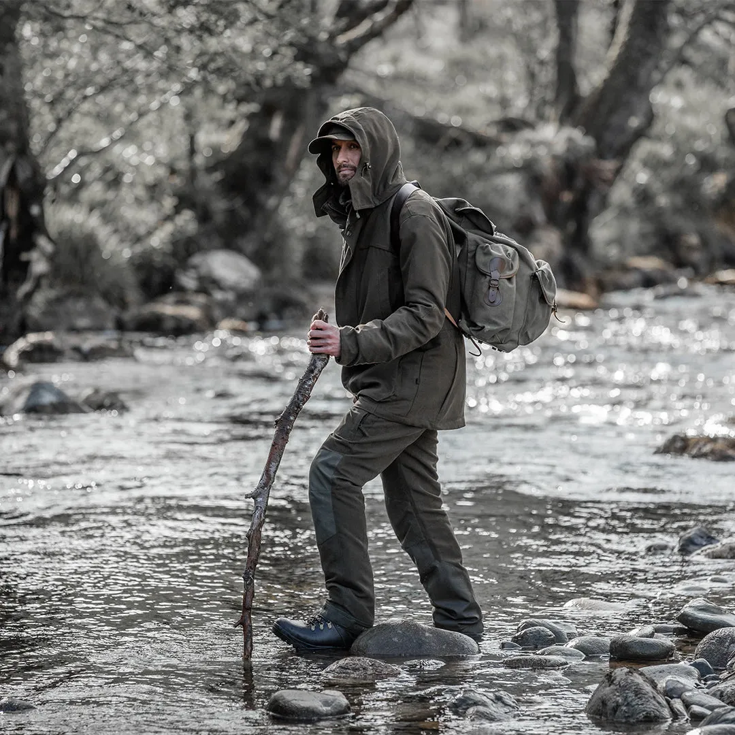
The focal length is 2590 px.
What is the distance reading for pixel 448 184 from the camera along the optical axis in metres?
50.9

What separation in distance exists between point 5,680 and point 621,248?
46558 mm

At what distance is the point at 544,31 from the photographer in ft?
229

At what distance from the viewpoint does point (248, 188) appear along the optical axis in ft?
139

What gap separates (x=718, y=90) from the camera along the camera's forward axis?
262 feet

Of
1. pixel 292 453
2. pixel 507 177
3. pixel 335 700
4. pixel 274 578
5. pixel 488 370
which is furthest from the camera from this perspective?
pixel 507 177

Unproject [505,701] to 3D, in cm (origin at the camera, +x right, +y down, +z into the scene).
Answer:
(44, 107, 828)

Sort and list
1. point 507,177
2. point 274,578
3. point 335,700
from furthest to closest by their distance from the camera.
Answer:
point 507,177
point 274,578
point 335,700

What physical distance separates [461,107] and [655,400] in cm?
4551

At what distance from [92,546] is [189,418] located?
9.09m

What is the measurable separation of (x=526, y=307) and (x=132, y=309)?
27660mm

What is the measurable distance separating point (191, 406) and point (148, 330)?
11.9 metres

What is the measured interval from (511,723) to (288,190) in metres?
36.8

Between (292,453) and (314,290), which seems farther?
(314,290)

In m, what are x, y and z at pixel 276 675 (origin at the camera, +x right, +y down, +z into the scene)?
(-0.31, 1.06, 8.93)

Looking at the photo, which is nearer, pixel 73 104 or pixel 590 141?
pixel 73 104

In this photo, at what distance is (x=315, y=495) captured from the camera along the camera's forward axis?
9.35 metres

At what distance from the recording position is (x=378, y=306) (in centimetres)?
928

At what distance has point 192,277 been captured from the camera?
39.5 m

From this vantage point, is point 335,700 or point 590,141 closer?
point 335,700

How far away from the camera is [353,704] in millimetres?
8258

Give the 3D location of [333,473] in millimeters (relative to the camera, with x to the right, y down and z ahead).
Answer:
(-121, 379, 9289)

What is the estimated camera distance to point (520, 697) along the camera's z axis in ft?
27.9
